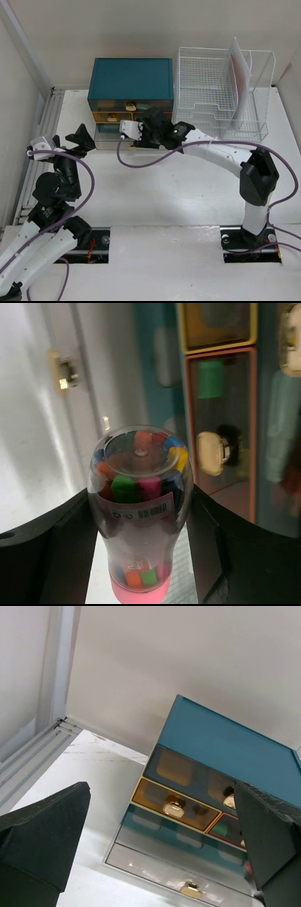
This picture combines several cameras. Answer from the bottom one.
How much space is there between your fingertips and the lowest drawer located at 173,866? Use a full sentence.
The gap from the gripper tips to the lowest drawer located at 173,866 is around 15.8 inches.
